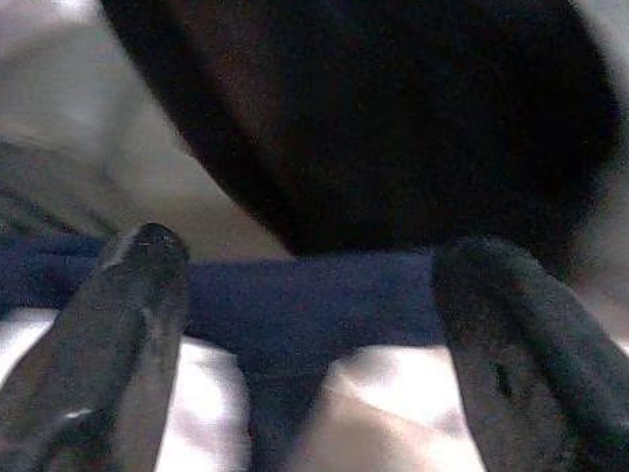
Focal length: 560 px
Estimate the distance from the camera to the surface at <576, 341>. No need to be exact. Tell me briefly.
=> About 7 cm from the camera.
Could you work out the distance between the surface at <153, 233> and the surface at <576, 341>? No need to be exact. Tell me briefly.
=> 6 cm or so.
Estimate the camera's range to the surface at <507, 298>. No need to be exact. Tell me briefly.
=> Roughly 8 cm.
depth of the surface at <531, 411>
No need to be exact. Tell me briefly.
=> The camera is 7 cm from the surface at <531, 411>.
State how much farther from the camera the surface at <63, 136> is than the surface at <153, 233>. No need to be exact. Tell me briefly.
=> It's 72 cm deeper.
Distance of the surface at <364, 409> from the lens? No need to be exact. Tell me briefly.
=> That's 93 cm.
